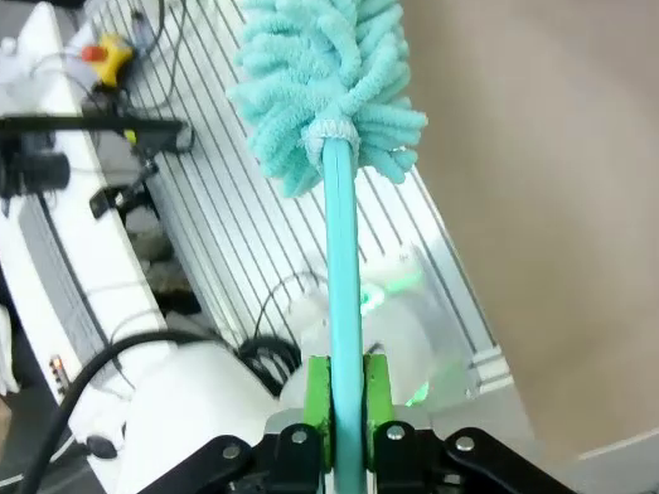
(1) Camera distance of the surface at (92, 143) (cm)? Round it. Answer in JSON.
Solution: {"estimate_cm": 76}
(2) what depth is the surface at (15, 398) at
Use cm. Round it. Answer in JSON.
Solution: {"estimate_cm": 118}
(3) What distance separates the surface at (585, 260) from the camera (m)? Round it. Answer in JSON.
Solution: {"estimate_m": 0.38}
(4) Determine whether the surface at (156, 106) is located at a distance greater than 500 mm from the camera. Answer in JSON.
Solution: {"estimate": true}
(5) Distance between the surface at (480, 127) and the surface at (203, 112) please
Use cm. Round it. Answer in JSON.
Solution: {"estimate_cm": 50}
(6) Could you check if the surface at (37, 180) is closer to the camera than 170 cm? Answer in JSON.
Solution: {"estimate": true}
